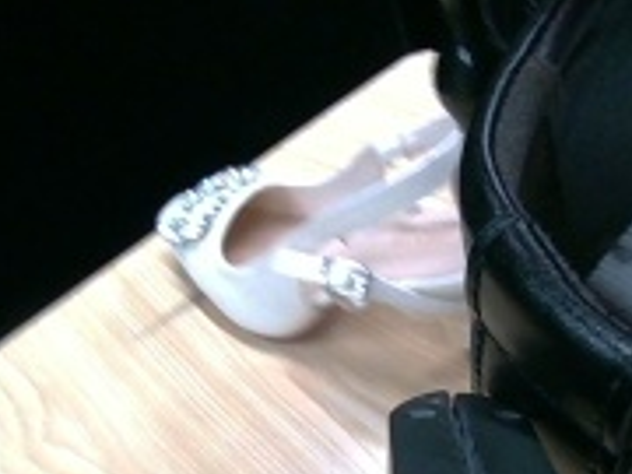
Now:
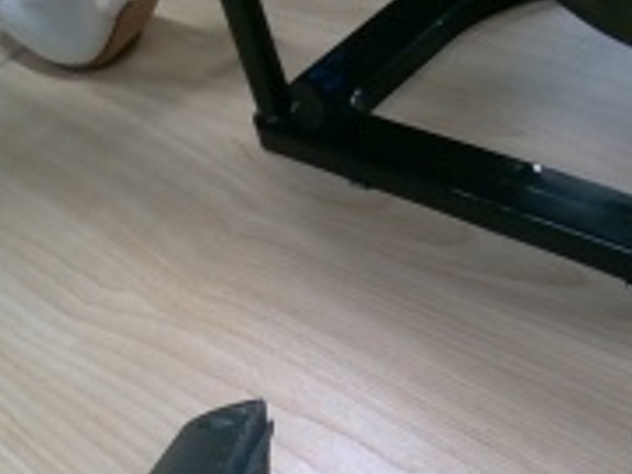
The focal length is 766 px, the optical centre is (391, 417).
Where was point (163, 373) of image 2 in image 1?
out of view
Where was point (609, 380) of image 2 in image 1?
out of view
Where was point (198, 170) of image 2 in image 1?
out of view
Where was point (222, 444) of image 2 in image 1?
on the gripper
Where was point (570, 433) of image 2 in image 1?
out of view
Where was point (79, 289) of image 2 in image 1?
out of view
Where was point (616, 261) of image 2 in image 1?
out of view
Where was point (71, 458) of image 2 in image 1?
out of view
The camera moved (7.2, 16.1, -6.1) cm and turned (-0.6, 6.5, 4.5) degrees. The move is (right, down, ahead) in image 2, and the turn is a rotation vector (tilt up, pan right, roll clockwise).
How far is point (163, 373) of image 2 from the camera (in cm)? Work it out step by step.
In image 1: out of view, so can't triangulate
Depth ≈ 28.2 cm
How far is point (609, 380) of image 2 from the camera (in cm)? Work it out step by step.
In image 1: out of view, so can't triangulate
Depth ≈ 24.2 cm
